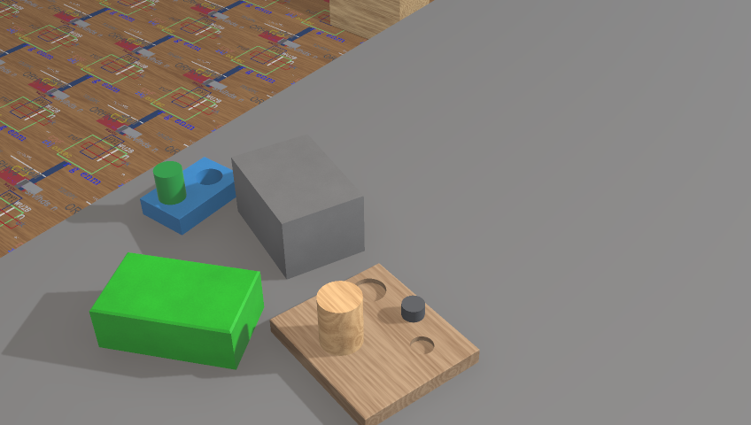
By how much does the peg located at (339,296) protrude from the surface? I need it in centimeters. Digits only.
3.5

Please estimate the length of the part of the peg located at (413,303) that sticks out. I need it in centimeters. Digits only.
0.9

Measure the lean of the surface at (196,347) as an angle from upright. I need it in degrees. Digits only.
0

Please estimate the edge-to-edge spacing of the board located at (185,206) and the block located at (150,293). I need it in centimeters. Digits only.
5.8

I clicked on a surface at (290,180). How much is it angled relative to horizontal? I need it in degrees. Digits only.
0

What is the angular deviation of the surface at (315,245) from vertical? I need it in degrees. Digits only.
0

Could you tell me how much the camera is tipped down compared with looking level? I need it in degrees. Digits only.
38

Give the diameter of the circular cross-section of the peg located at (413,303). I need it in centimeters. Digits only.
1.5

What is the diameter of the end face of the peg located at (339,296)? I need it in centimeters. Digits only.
2.7

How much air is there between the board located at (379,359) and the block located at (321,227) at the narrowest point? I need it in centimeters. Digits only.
2.6

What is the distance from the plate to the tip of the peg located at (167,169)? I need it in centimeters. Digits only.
2.4

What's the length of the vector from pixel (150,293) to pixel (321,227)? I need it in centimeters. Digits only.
11.7

